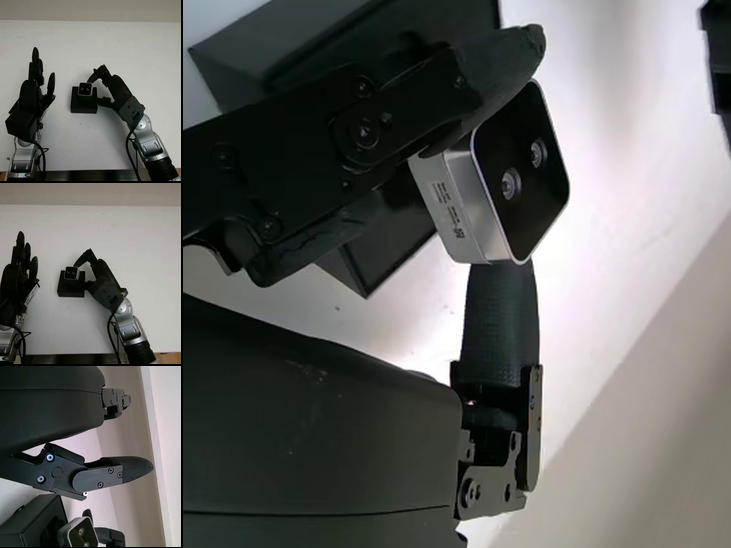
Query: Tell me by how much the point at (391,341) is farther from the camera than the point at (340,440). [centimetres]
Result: 18.9
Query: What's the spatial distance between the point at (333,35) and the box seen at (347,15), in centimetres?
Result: 0.7
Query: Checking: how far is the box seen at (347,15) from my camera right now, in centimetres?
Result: 11.7
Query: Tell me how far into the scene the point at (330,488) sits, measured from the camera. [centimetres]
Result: 7.0
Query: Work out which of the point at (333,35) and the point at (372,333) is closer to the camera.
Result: point at (333,35)
